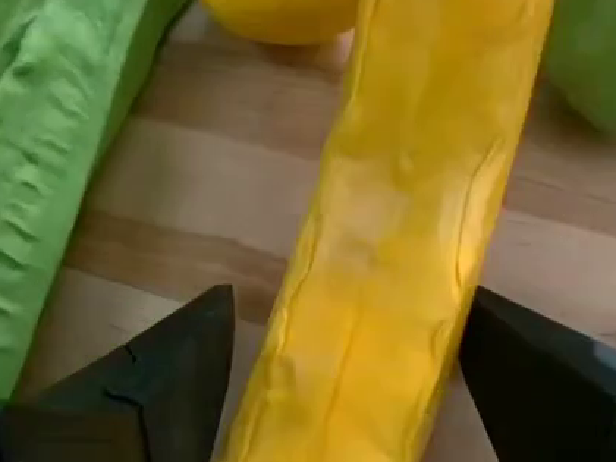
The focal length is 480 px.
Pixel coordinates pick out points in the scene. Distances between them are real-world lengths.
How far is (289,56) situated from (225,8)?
0.100 feet

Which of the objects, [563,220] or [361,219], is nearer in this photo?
[361,219]

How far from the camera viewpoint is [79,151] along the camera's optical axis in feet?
0.311

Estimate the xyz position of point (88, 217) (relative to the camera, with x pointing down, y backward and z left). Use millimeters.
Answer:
(-3, -120, 56)

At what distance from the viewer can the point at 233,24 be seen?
0.111 metres

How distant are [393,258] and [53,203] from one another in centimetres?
6.6

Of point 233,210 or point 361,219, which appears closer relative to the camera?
point 361,219

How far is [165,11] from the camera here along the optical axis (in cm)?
12.0

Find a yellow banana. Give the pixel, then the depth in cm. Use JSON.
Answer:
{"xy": [415, 207], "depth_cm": 8.3}

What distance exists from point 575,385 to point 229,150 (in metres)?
0.093

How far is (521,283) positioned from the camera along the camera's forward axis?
0.113m

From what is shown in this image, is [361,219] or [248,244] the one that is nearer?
[361,219]

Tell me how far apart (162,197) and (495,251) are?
84mm

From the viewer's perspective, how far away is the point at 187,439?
74 millimetres

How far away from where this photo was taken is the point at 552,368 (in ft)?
0.231

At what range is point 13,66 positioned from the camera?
0.288 feet

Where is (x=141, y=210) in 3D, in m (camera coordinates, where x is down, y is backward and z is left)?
(-0.005, -0.120, 0.042)

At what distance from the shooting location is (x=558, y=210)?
0.387ft
